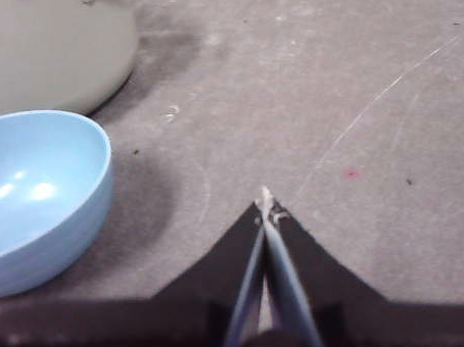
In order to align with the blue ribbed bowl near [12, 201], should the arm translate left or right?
Left.

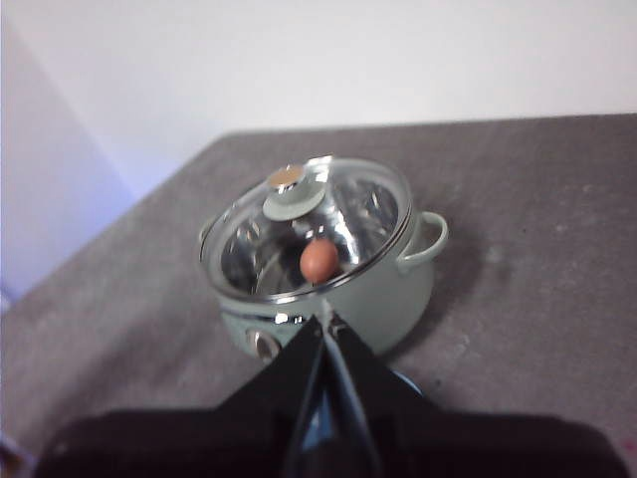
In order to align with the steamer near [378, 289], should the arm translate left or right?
Right.

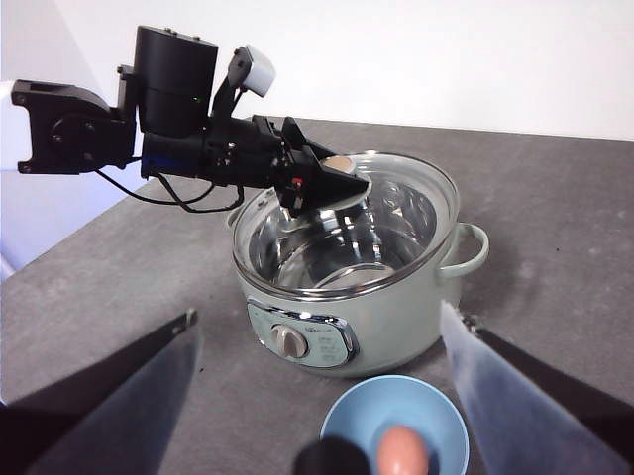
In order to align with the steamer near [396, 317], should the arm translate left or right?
Right.

